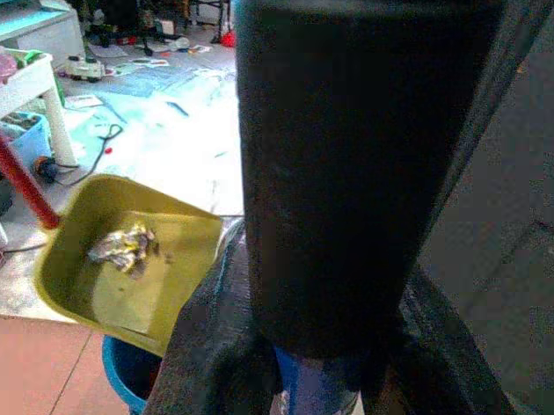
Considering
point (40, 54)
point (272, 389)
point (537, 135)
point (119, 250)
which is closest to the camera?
point (272, 389)

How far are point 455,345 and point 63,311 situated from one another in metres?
0.576

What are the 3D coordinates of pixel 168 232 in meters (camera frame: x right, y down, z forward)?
(-0.209, 0.048, 0.680)

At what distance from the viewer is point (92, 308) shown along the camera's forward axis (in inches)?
23.06

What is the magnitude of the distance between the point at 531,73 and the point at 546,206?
205 mm

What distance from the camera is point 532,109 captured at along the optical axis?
0.522 meters

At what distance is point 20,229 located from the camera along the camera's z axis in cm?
107.4

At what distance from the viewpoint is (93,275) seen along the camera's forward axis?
0.606m

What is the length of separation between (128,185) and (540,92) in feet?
2.176

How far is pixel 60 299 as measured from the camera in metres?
0.539

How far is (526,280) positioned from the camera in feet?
2.025

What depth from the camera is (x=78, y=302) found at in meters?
0.578

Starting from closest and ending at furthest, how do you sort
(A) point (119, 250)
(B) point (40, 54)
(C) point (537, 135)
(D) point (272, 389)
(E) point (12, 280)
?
(D) point (272, 389), (C) point (537, 135), (A) point (119, 250), (E) point (12, 280), (B) point (40, 54)

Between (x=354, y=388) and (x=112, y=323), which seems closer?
(x=354, y=388)

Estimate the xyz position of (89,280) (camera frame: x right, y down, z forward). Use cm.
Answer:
(-32.0, 12.3, 60.1)

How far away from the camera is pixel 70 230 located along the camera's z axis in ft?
1.811

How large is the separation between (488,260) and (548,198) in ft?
0.503

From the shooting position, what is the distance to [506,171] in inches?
22.58

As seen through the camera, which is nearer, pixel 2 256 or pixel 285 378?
pixel 285 378

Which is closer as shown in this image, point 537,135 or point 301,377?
point 301,377

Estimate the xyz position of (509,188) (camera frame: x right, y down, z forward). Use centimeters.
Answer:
(38.3, -3.1, 58.1)

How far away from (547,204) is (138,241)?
68.7 centimetres

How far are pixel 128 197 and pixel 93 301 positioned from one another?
7.35 inches
